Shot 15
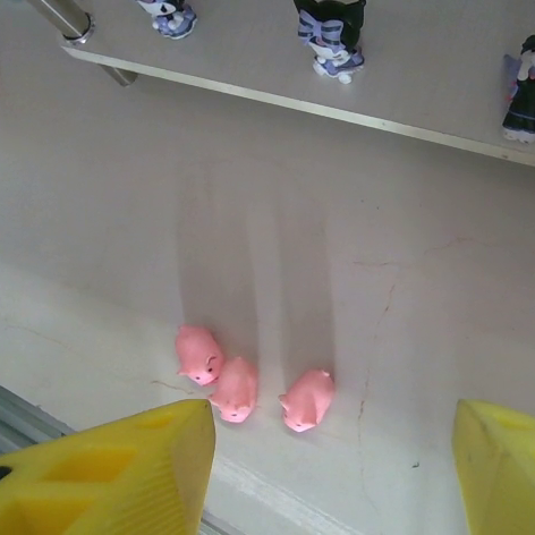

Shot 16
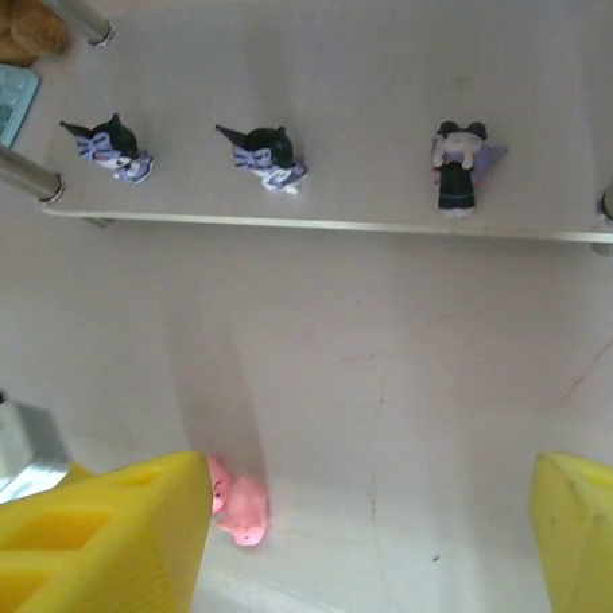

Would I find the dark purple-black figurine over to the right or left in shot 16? Right
